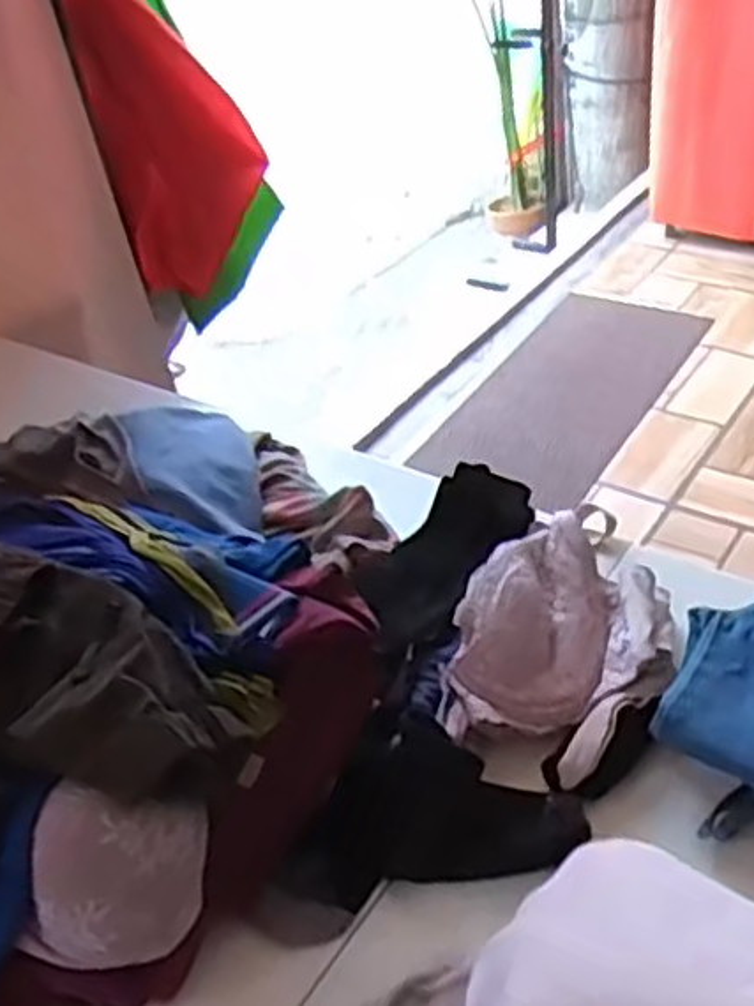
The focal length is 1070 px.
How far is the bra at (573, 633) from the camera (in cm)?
79.1
